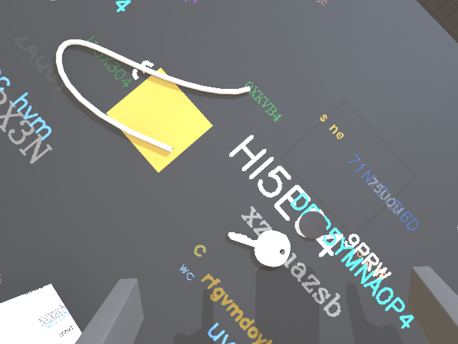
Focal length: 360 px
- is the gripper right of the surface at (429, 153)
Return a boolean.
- False
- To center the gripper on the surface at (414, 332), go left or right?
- Right
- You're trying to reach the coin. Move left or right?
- Right
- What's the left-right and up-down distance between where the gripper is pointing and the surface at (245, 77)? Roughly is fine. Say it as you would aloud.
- Left thirteen millimetres, up fifty-seven millimetres
